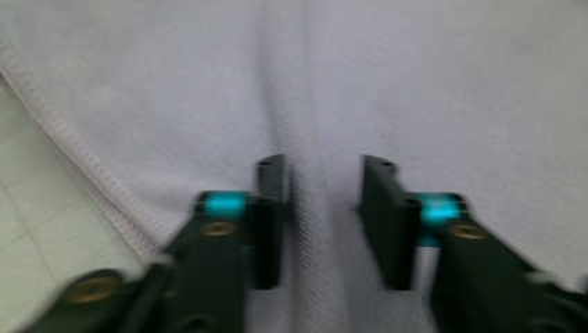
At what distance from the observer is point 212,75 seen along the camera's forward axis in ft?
0.466

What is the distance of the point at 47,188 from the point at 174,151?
5.4 centimetres

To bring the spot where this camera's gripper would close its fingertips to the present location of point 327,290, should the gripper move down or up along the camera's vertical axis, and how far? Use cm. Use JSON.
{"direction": "down", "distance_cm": 2.7}

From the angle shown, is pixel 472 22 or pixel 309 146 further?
pixel 472 22

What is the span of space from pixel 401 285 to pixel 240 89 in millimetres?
103

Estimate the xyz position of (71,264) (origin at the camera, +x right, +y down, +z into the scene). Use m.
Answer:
(-0.075, 0.033, 0.100)

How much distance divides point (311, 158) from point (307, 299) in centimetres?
4.7

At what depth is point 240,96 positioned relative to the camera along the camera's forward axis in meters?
0.133

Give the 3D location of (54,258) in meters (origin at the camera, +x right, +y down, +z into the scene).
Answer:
(-0.081, 0.031, 0.101)

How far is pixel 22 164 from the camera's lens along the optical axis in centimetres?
12.0

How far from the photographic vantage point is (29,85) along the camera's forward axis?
0.128 metres

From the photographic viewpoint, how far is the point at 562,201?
0.102 meters

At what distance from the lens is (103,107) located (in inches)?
4.74

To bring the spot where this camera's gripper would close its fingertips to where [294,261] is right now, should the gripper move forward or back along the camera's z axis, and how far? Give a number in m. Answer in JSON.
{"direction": "back", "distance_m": 0.025}

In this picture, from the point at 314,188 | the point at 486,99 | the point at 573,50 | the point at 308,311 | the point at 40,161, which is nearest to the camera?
the point at 308,311

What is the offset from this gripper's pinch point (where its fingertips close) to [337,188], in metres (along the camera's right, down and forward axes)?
(0.005, 0.000, -0.011)

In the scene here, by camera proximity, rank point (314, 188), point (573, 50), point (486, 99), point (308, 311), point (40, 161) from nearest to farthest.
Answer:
point (308, 311)
point (314, 188)
point (40, 161)
point (486, 99)
point (573, 50)

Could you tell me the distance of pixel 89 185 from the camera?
112 millimetres

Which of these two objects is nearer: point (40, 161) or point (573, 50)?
point (40, 161)

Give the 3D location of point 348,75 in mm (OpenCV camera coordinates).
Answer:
(28, -47, 154)

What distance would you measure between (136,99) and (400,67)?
0.131 meters

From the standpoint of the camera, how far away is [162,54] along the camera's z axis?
15.0 centimetres

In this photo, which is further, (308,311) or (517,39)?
(517,39)

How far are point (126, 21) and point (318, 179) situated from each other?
14.2 centimetres

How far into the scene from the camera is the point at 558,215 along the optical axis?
0.099 m

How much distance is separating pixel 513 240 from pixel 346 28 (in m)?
0.139

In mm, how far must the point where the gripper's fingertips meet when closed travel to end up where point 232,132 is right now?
40
